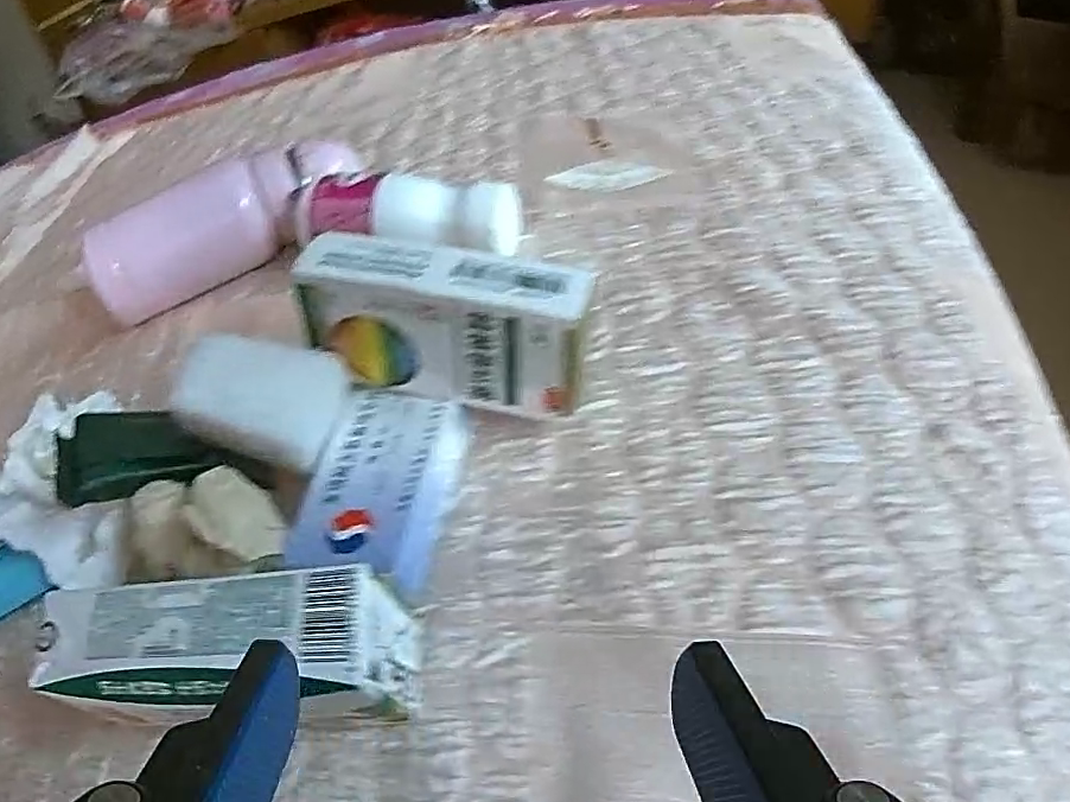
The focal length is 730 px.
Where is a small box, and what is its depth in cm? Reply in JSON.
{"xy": [438, 322], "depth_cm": 23.2}
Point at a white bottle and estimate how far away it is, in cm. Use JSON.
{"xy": [418, 209], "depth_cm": 31.5}
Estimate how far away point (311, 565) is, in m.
0.23
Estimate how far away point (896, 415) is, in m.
0.23
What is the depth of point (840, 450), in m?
0.23
